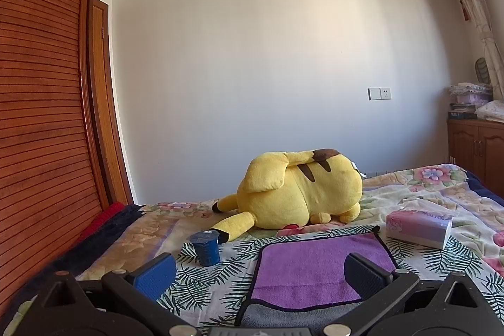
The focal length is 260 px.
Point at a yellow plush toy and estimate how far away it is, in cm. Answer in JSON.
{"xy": [283, 189], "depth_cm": 75.1}
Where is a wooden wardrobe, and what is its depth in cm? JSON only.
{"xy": [41, 175], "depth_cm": 55.8}
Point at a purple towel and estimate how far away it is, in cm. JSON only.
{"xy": [299, 275], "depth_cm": 49.2}
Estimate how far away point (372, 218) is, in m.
0.75
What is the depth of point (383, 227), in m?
0.64
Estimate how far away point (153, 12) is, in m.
1.52
